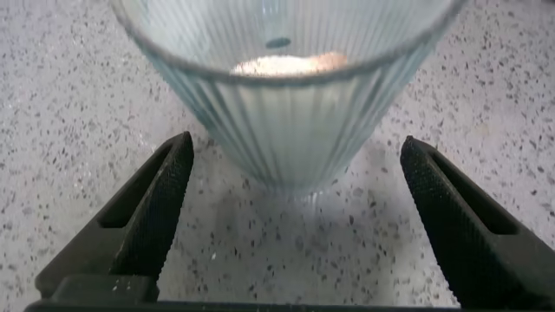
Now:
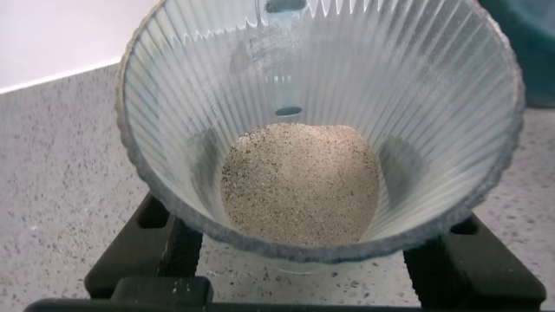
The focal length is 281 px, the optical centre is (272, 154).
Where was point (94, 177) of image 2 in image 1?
[24, 69]
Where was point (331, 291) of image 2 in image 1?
[329, 201]
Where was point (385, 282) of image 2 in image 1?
[396, 190]
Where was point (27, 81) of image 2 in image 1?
out of view
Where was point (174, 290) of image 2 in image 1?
on the gripper
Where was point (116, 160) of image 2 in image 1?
[56, 51]
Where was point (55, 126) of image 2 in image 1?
out of view
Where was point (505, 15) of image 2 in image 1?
out of view
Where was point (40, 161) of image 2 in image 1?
out of view
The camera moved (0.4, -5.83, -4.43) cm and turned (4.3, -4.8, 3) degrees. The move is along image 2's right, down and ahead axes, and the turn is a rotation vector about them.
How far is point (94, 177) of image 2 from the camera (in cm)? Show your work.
Match in image 1: (24, 69)
Lens distortion: small
With the camera's turn undone = (24, 69) rotated by (-4.3, 4.8, -3) degrees = (64, 108)
Shift in y = 108 - 177 = -69 px
Pixels from centre = 108 - 154 = -46 px
Depth = (focal length * move down - pixels from centre * move ahead) / shift = (281 * (-5.83) - (-46) * (-4.43)) / (-69) = (-1638.23 - 203.78) / (-69) = -1842.01 / (-69) = 26.7 cm
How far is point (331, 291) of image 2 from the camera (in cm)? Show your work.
Match in image 1: (329, 201)
Lens distortion: small
With the camera's turn undone = (329, 201) rotated by (-4.3, 4.8, -3) degrees = (358, 220)
Shift in y = 220 - 291 = -71 px
Pixels from centre = 220 - 154 = 66 px
Depth = (focal length * move down - pixels from centre * move ahead) / shift = (281 * (-5.83) - 66 * (-4.43)) / (-71) = (-1638.23 - (-292.38)) / (-71) = -1345.85 / (-71) = 19.0 cm
